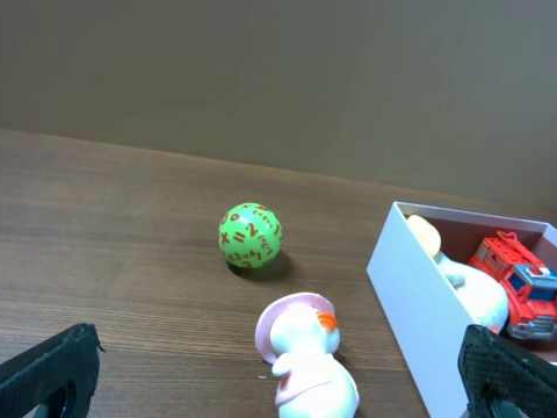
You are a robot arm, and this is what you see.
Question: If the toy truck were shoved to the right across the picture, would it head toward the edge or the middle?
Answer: The edge

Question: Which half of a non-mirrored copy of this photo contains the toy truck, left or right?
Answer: Right

